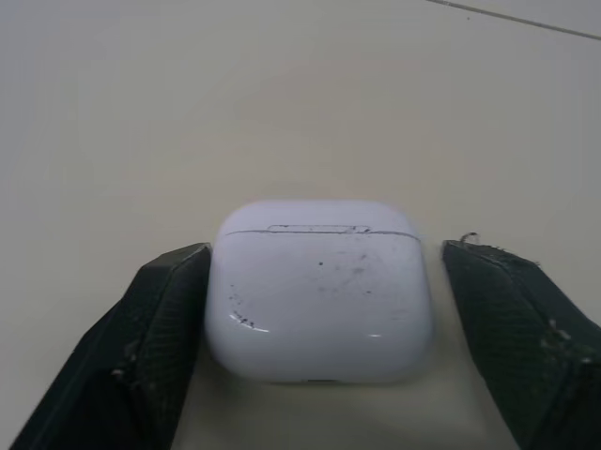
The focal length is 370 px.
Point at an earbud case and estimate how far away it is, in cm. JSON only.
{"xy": [319, 290], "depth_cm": 7.9}
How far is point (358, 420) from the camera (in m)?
0.084
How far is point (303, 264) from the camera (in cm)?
8.2
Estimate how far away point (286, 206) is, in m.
0.095
